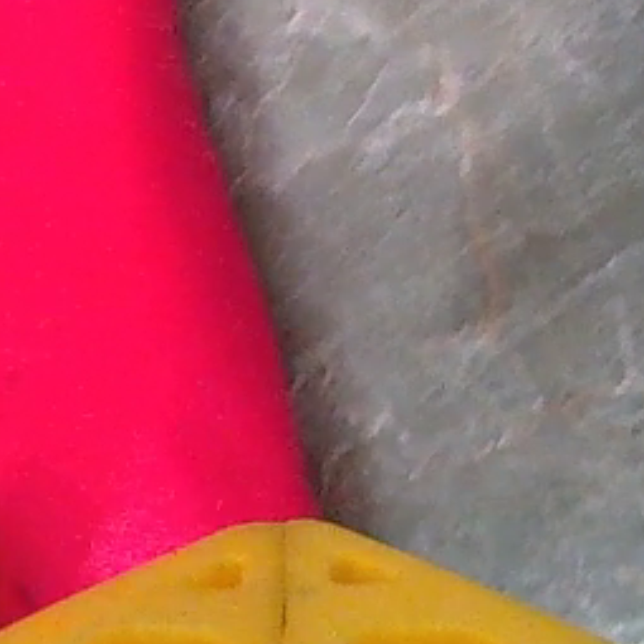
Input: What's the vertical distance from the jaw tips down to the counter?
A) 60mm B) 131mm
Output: A
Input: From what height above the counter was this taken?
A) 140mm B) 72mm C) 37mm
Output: A
